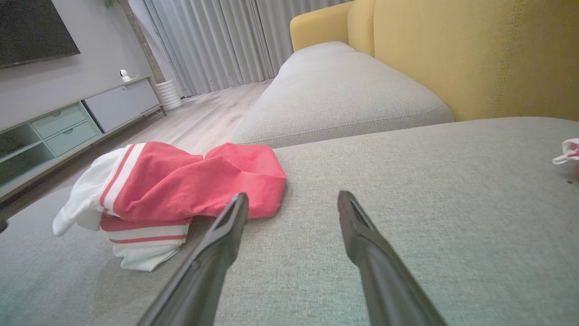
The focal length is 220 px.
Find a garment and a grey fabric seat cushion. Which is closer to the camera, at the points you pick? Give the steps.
Garment: pixel (149, 186), depth ~ 20.3 cm
Grey fabric seat cushion: pixel (336, 95), depth ~ 59.1 cm
Comparison: 20.3 < 59.1
Closer: garment
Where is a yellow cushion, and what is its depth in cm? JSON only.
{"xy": [363, 16], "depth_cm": 139.9}
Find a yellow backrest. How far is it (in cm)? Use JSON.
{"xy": [487, 50], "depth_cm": 39.9}
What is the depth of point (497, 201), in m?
0.18
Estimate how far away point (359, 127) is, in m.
0.49
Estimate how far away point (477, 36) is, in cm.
41.3
